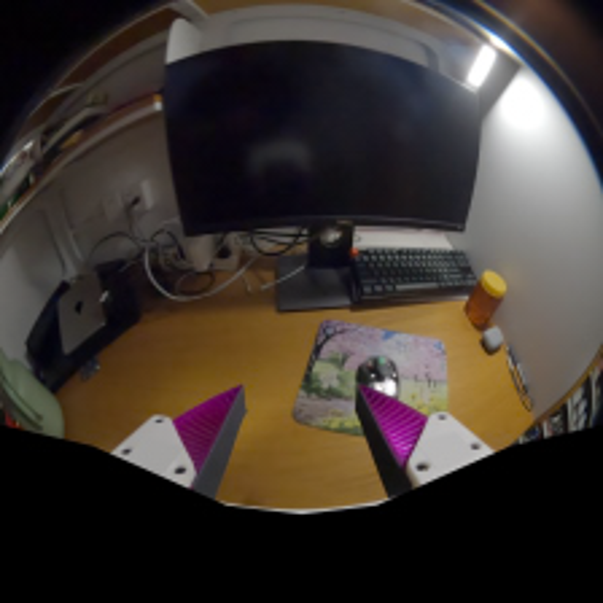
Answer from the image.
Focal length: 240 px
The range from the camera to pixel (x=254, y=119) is 0.252m.
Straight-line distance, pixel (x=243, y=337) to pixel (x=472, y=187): 0.554m.
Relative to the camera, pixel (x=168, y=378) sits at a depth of 0.367m.
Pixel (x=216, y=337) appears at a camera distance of 0.437m.
